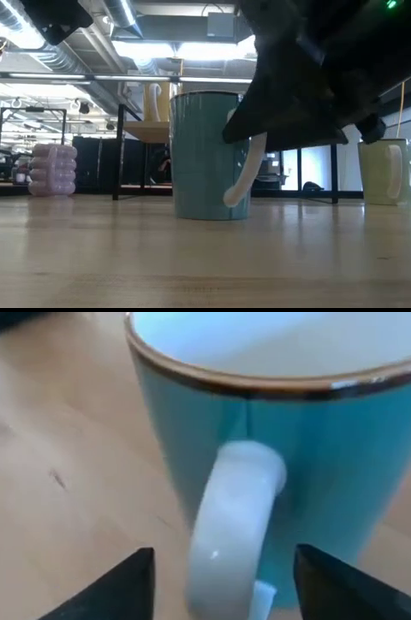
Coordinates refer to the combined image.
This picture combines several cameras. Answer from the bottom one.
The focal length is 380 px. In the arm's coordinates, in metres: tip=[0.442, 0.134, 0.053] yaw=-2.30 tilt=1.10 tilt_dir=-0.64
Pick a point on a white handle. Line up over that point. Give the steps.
White handle: pixel (229, 541)
Where the gripper would land: (227, 566)
Offset right in the picture ≈ 0.002 m
Offset up in the picture ≈ -0.010 m (as if seen from straight overhead; perspective puts the point's pixel above the landing spot)
Picture right, in the arm's axes = (cos(yaw), sin(yaw)) = (cos(-2.30), sin(-2.30)) = (-0.666, -0.746)
Picture up, in the arm's axes = (-sin(yaw), cos(yaw)) = (0.746, -0.666)
Move = offset right × picture right + offset up × picture up = 0.002 × (-0.666, -0.746) + (-0.010) × (0.746, -0.666) = (-0.009, 0.005) m
Goal = tip + move = (0.442, 0.134) + (-0.009, 0.005) = (0.433, 0.139) m
Length of the move = √((-0.009)² + 0.005²) = 0.010 m
Lined up before moving (within 0.02 m)? 0.010 < 0.02, so yes
